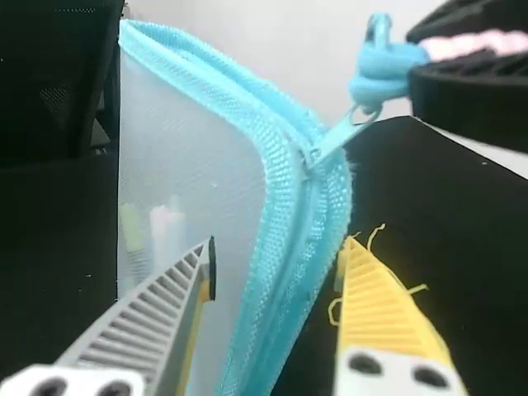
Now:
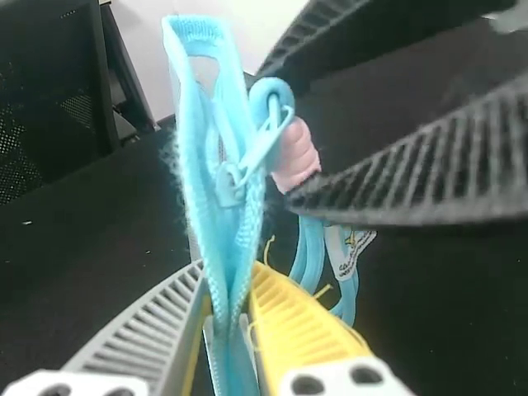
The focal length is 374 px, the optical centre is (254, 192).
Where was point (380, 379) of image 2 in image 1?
on the gripper
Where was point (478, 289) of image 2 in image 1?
out of view
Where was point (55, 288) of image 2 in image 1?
out of view
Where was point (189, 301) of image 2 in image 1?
on the gripper
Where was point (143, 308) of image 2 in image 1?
on the gripper
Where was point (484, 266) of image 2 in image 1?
out of view
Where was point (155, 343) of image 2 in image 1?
on the gripper
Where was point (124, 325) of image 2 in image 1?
on the gripper
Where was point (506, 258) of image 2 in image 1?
out of view
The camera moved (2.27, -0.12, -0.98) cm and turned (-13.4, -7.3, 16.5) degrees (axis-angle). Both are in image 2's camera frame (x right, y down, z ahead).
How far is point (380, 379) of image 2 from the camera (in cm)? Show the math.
Same point in image 1: it moves with the camera, so can't triangulate
Estimated depth ≈ 7.2 cm
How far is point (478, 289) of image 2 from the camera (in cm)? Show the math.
Same point in image 1: out of view, so can't triangulate
Estimated depth ≈ 27.6 cm
